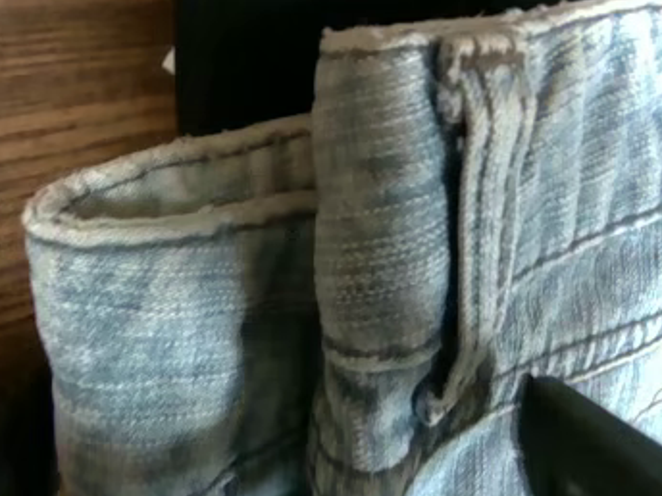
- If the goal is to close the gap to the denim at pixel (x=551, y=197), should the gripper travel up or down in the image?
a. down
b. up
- b
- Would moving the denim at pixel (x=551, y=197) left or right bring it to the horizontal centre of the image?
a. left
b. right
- a
